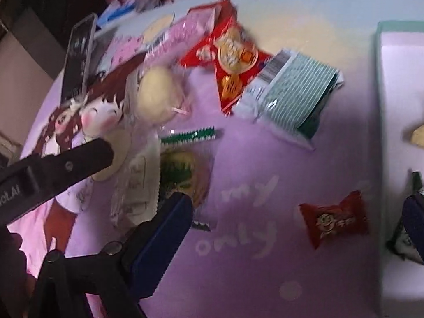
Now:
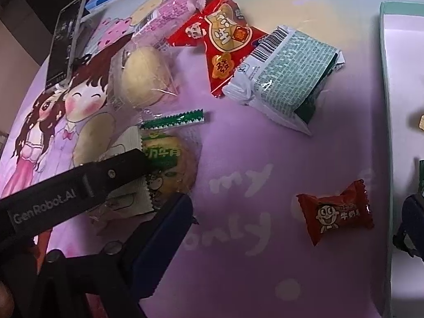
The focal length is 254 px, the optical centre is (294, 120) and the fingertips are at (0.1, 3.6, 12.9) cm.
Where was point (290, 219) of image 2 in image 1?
[293, 226]
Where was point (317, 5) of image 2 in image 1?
[318, 23]
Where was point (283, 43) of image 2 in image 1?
[286, 65]
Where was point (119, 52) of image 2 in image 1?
[134, 72]
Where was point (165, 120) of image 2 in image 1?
[179, 137]
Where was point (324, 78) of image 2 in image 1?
[324, 97]
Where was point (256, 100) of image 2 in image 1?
[263, 118]
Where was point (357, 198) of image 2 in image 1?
[354, 207]
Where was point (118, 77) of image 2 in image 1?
[133, 95]
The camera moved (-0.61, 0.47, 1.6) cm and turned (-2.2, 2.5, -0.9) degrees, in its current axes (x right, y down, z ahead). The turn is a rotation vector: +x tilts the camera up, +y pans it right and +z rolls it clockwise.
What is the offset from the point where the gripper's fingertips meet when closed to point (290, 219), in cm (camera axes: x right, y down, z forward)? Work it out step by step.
Match in image 1: (293, 226)
Lens distortion: small
With the camera's turn undone = (293, 226) rotated by (2.2, -2.5, 0.9) degrees = (280, 215)
Disparity in x = 280 − 290 = -10 px
Pixels from centre = 280 − 294 = -14 px
Depth = (focal length × move right − pixels from centre × move ahead) / disparity = (254 × (-0.61) − (-14) × 1.6) / (-10) = (-154.94 − (-22.4)) / (-10) = -132.54 / (-10) = 13.3 cm
Right of the camera ≈ -0.2 cm
Down from the camera ≈ 5.5 cm
Offset = (right, down, depth) − fingertips = (-0.2, 5.5, 13.3) − (0.1, 3.6, 12.9) = (-0.3, 1.9, 0.4) cm
Between the fingers? no
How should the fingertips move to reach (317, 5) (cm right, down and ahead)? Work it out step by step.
Match in image 1: (318, 23)
Lens distortion: too large to triangulate
Estimated depth ≈ 23.5 cm
Right of the camera ≈ 2.3 cm
Down from the camera ≈ -11.5 cm
Offset = (right, down, depth) − fingertips = (2.3, -11.5, 23.5) − (0.1, 3.6, 12.9) = (2.2, -15.1, 10.6) cm
Between the fingers? no
